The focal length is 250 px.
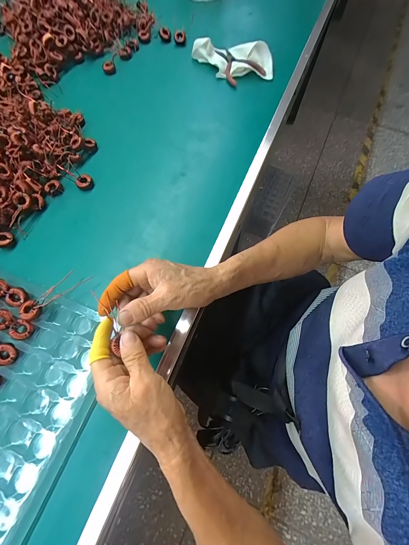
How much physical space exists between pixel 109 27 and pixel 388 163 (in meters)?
1.48

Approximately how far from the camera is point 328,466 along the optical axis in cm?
27.2

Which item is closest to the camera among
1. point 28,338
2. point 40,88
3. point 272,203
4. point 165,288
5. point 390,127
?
point 165,288

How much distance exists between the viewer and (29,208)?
15.66 inches

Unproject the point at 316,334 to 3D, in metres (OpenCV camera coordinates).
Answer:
(0.139, 0.077, 0.306)

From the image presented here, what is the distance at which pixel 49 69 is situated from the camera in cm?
51.6

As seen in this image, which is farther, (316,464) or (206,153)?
(206,153)

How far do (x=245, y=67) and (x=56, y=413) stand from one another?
0.70m

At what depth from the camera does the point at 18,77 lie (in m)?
0.50

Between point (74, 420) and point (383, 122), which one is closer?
point (74, 420)

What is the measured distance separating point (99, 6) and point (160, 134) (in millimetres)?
352

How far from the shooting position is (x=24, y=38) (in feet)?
1.72

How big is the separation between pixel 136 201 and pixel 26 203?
0.17m

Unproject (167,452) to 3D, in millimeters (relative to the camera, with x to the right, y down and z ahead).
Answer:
(-33, 164, 224)

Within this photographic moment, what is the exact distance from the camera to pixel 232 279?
0.30 meters

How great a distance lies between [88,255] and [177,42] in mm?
552

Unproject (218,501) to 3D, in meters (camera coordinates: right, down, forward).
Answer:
(0.013, 0.220, 0.236)

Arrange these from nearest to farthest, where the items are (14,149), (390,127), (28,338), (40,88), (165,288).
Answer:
(165,288) < (28,338) < (14,149) < (40,88) < (390,127)

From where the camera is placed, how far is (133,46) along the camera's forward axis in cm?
55.2

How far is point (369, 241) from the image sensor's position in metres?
0.28

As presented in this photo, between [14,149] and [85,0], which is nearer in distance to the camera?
[14,149]

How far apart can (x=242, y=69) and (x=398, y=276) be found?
534 millimetres

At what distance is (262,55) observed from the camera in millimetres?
519
